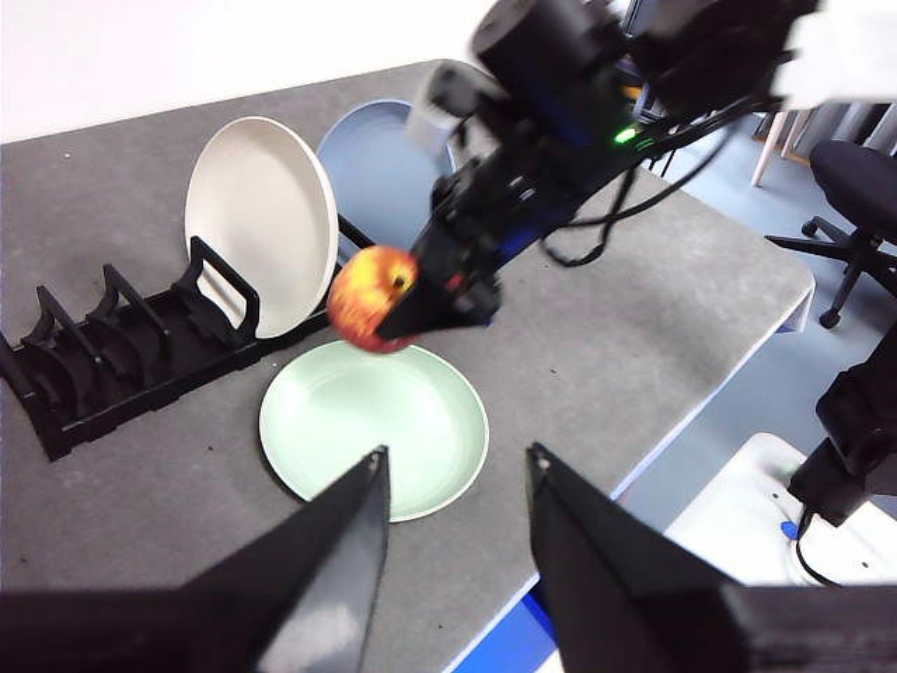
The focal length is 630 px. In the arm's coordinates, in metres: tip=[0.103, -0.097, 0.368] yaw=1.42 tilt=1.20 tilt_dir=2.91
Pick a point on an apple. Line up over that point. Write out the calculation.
Apple: pixel (372, 297)
Where the gripper would land: below the picture
Offset right in the picture ≈ -0.025 m
Offset up in the picture ≈ 0.261 m
Picture right, in the arm's axes = (cos(yaw), sin(yaw)) = (cos(1.42), sin(1.42)) = (0.150, 0.989)
Picture up, in the arm's axes = (-sin(yaw), cos(yaw)) = (-0.989, 0.150)
Move = offset right × picture right + offset up × picture up = -0.025 × (0.150, 0.989) + 0.261 × (-0.989, 0.150) = (-0.262, 0.014) m
New position = tip + move = (0.103, -0.097) + (-0.262, 0.014) = (-0.159, -0.083) m
Distance to move = √((-0.262)² + 0.014²) = 0.262 m
Lined up to begin with (within 0.02 m)? 0.262 ≥ 0.02, so no
